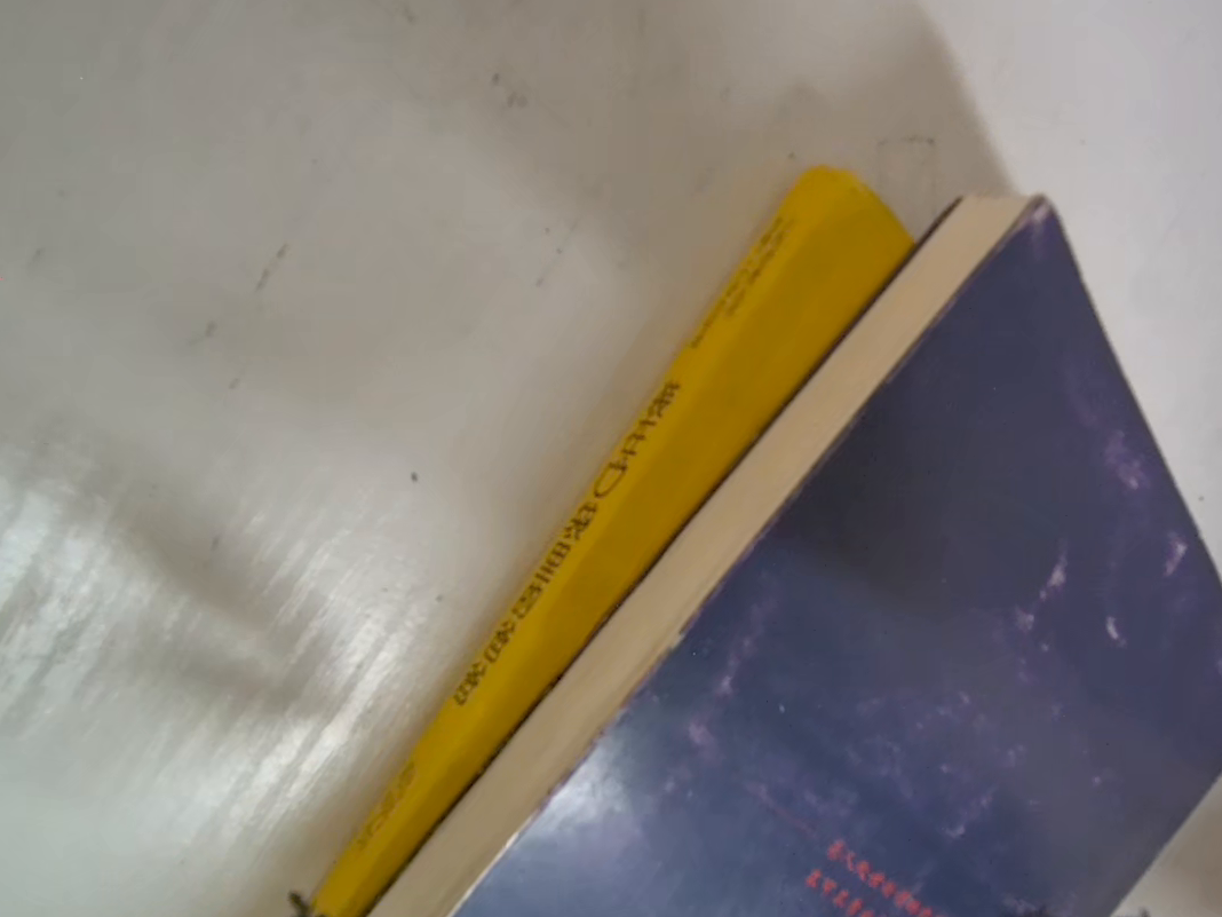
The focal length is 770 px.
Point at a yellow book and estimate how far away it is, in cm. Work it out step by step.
Position in the image: (832, 246)
Edges: (371, 810), (873, 193)
Apparent span = sqrt((873 - 371)^2 + (810 - 193)^2) = 795 px
Real span ≈ 12.0 cm
Distance = focal length * real span / apparent span = 770 * 12.0 / 795 = 11.6 cm
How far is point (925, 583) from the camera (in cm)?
12.0
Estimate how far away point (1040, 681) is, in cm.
14.1
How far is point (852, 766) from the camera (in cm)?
12.6
